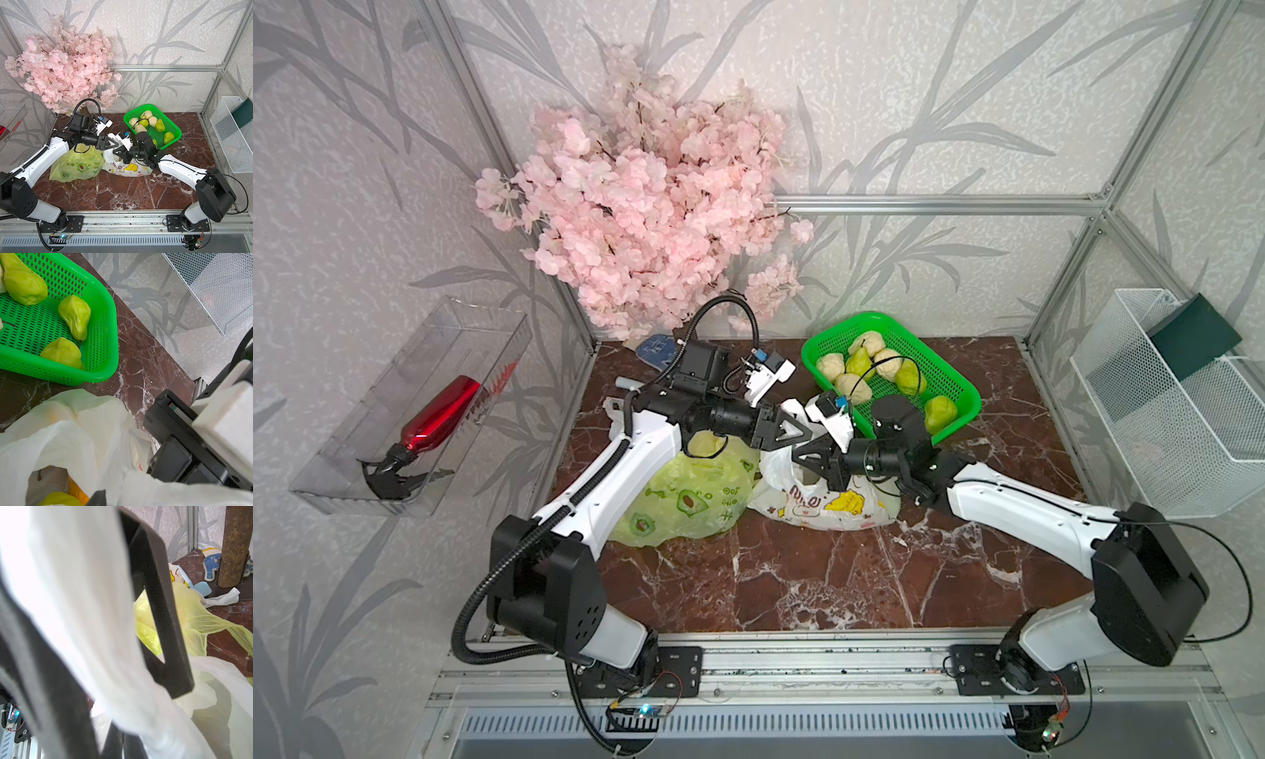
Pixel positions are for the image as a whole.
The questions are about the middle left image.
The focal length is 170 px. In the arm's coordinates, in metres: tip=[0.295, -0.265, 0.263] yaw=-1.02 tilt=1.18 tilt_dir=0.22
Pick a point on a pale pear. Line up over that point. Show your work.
Pale pear: pixel (49, 479)
Spot straight below the gripper: (148, 498)
Error right in the picture ~ -0.010 m
Error up in the picture ~ 0.046 m
Picture right, in the arm's axes = (cos(yaw), sin(yaw)) = (cos(-1.02), sin(-1.02)) = (0.523, -0.852)
Picture up, in the arm's axes = (-sin(yaw), cos(yaw)) = (0.852, 0.523)
Move = error right * picture right + error up * picture up = -0.010 * (0.523, -0.852) + 0.046 * (0.852, 0.523) = (0.034, 0.033) m
Goal = tip + move = (0.295, -0.265) + (0.034, 0.033) = (0.329, -0.232) m
Length of the move = sqrt(0.034**2 + 0.033**2) = 0.047 m
Already lined up (within 0.02 m)? 0.047 >= 0.02, so no
